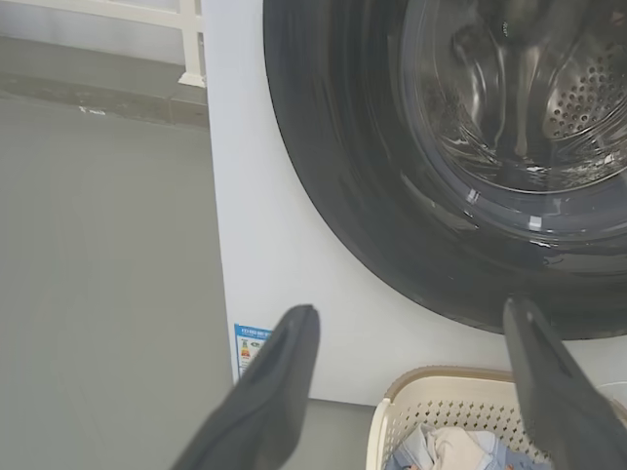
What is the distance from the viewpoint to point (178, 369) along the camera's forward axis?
693 millimetres

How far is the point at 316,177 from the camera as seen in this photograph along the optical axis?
414mm

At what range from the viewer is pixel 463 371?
51.1 cm

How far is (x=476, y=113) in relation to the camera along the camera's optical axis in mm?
419

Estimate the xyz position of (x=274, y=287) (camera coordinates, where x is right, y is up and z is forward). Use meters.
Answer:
(-0.038, -0.055, 0.528)

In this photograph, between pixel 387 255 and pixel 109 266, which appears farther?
pixel 109 266

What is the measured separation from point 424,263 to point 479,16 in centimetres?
21.3

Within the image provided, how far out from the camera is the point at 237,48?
40.2 cm

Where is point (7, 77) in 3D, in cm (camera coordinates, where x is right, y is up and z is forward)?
(-74.3, 38.9, 139.0)

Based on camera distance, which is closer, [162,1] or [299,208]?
[299,208]

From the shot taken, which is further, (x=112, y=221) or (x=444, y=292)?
(x=112, y=221)

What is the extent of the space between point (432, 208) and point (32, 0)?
133.8cm

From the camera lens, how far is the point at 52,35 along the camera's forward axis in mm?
1502

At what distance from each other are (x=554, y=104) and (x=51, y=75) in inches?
52.52

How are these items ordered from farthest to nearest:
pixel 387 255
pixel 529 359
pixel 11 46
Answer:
pixel 11 46 → pixel 387 255 → pixel 529 359

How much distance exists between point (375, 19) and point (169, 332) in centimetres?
55.4

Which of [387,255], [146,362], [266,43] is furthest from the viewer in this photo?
[146,362]

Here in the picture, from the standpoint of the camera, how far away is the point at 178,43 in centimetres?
141.5

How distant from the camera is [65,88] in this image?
1378mm

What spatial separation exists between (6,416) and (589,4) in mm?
750

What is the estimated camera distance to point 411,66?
1.266 feet

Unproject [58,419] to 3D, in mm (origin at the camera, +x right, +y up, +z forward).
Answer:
(-295, -219, 630)

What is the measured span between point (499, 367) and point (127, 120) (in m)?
1.171
